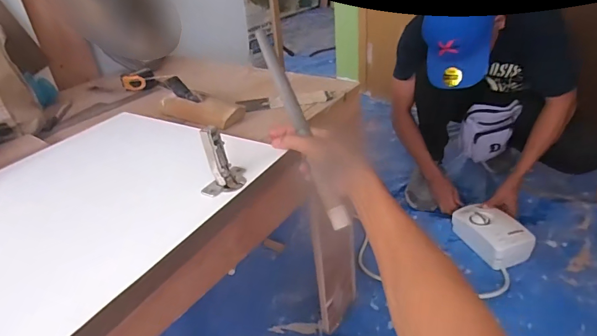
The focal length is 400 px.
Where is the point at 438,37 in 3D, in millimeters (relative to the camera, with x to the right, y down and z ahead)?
(365, -340, 1039)

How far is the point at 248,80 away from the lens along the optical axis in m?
0.883

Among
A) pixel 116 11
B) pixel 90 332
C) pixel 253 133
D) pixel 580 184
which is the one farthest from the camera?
pixel 580 184

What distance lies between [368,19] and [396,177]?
1.099 m

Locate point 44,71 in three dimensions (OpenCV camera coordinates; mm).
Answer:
(-564, -214, 882)

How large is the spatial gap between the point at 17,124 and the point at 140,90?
0.829 feet

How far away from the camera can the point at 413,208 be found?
55.80 inches

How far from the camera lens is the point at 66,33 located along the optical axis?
94.3 cm

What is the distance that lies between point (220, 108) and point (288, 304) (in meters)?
0.647

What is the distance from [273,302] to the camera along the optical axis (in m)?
1.097

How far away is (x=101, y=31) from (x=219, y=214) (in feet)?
2.662

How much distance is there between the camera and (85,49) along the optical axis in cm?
98.4

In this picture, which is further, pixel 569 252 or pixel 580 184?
pixel 580 184

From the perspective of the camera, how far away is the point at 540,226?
1295mm

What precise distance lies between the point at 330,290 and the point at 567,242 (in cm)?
76.2

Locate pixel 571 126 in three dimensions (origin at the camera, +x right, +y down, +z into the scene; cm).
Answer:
(86.8, -13.2, 126.2)

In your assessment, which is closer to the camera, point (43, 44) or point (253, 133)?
point (253, 133)

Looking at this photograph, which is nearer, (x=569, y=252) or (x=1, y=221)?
(x=1, y=221)

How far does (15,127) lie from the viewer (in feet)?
2.152

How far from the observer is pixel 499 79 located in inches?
52.45

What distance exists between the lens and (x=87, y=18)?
3.180 ft

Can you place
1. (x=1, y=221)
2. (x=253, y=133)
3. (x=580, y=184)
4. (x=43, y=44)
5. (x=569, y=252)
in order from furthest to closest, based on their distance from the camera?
(x=580, y=184) > (x=569, y=252) > (x=43, y=44) > (x=253, y=133) > (x=1, y=221)

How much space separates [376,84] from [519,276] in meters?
1.481
